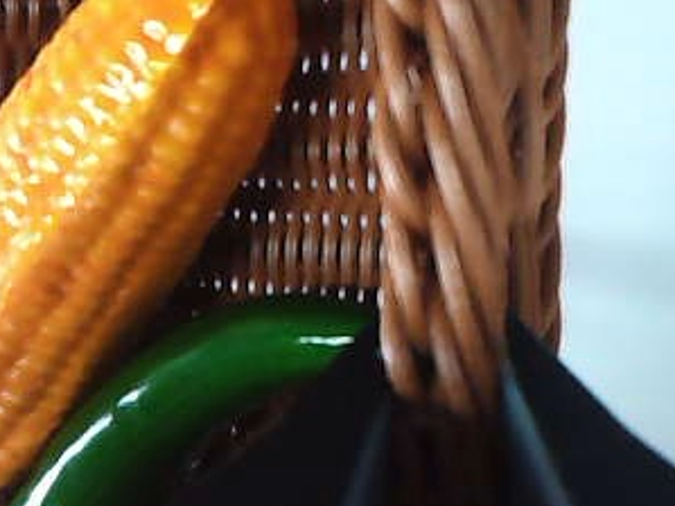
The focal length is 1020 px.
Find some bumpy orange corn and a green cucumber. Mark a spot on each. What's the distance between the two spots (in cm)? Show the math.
Bumpy orange corn: at (77, 197), depth ≈ 17.0 cm
Green cucumber: at (168, 416), depth ≈ 17.8 cm
Offset in the image plane ≈ 4.1 cm
Depth offset = 17.8 − 17.0 = 0.8 cm
Straight-line distance = √(offset in the image plane² + depth offset²) = √(4.1² + 0.8²) = 4.2 cm
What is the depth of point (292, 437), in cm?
9.5
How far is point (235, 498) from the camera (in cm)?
8.4
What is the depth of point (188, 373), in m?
0.177
